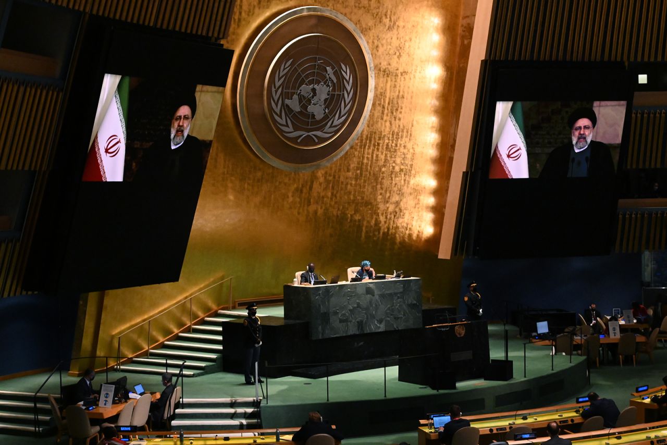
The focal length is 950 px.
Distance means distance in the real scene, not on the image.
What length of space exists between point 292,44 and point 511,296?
29.8ft

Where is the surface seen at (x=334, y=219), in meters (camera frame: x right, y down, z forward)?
(0.02, -0.06, 20.45)

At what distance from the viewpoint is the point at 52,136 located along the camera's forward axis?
14.2m

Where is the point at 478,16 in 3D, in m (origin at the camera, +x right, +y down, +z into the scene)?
(2.87, -4.08, 18.80)

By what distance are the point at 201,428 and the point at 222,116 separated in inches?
257

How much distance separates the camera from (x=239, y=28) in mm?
17750

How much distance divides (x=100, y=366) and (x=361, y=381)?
4692 millimetres

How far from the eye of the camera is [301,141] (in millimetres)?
19375

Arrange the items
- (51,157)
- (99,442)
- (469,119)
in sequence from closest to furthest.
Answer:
(99,442) → (51,157) → (469,119)

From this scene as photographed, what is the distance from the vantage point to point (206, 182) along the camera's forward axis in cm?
1827

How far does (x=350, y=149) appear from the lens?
20125mm

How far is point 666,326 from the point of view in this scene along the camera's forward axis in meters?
21.0

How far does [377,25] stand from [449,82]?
2.21 metres

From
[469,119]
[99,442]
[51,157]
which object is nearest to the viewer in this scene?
[99,442]

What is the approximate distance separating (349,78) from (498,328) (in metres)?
7.30

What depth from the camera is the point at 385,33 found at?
64.7 ft

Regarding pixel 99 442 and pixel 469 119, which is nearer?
pixel 99 442

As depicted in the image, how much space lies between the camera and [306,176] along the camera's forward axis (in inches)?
778

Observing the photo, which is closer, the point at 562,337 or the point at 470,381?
the point at 470,381

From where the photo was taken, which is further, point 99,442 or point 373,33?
point 373,33

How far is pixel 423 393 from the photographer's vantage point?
15.0m

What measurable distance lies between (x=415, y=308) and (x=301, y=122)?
4468mm

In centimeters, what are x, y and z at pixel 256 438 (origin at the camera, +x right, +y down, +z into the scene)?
(-93, 262, 1152)
